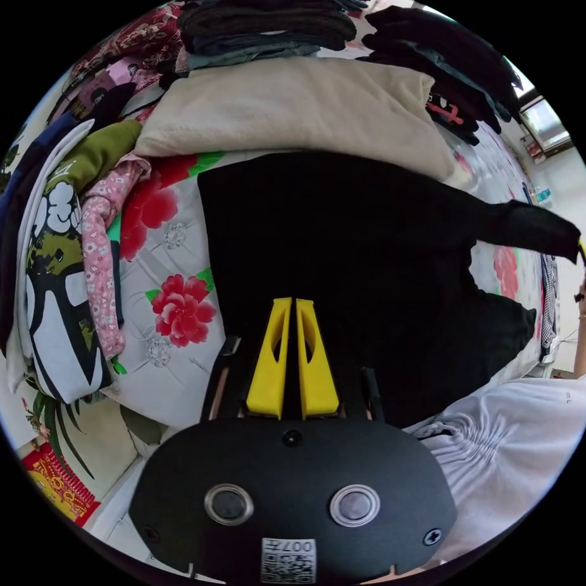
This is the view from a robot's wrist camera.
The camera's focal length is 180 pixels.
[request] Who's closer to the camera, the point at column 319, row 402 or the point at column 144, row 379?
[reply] The point at column 319, row 402 is in front.
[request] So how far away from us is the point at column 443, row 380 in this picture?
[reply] Depth: 0.167 m.
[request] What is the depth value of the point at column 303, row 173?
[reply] Estimated at 0.167 m.
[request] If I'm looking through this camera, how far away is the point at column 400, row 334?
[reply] The point at column 400, row 334 sits about 0.167 m away.
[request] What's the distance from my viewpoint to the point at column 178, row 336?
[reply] Its depth is about 0.155 m.
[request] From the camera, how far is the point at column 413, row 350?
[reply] It's roughly 0.167 m from the lens.
